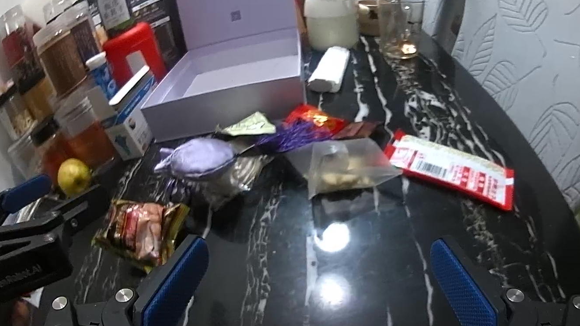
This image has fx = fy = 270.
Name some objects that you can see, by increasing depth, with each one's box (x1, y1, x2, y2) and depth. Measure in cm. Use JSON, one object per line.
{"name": "clear plastic pouch", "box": [287, 139, 402, 198], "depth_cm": 21.3}
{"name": "red and white packet", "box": [384, 130, 514, 211], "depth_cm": 21.7}

